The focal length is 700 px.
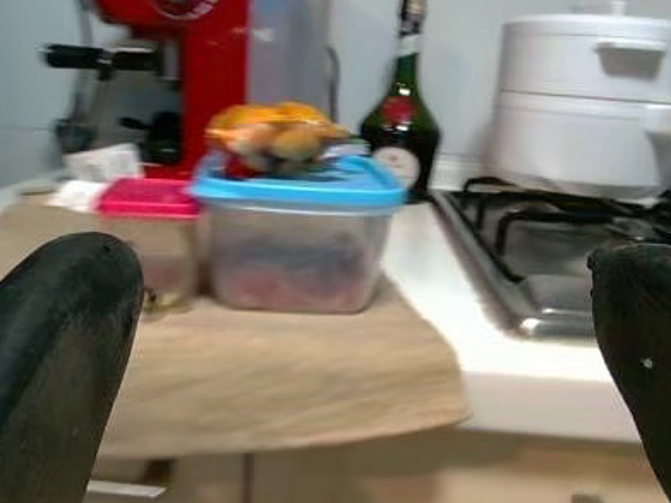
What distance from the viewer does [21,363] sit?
0.064 meters

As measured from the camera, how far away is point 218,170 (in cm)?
42.0

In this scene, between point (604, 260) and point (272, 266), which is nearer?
point (604, 260)

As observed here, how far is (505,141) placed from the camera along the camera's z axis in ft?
2.335

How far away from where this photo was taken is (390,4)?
0.857 meters

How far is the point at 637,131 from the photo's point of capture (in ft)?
2.116

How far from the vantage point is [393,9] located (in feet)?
2.815

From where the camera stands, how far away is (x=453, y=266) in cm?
55.8

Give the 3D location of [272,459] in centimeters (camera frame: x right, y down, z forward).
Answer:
(-3.6, 11.5, 39.4)

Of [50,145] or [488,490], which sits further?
[50,145]

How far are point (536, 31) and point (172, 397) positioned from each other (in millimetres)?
507

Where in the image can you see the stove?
(568, 241)

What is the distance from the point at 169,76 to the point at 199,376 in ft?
1.501

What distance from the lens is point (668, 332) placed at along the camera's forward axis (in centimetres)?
8.4

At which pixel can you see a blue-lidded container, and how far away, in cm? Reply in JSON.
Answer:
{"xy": [297, 230], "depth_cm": 39.4}

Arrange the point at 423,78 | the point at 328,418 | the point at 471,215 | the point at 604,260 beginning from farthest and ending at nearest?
the point at 423,78 → the point at 471,215 → the point at 328,418 → the point at 604,260

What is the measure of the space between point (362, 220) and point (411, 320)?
6.4 cm

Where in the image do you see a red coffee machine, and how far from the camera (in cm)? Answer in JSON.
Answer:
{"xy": [196, 36], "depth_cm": 66.2}

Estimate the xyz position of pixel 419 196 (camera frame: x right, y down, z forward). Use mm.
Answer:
(98, -65, 810)

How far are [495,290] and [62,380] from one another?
422 mm

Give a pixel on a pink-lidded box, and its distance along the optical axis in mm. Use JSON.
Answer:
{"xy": [146, 206], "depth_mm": 386}
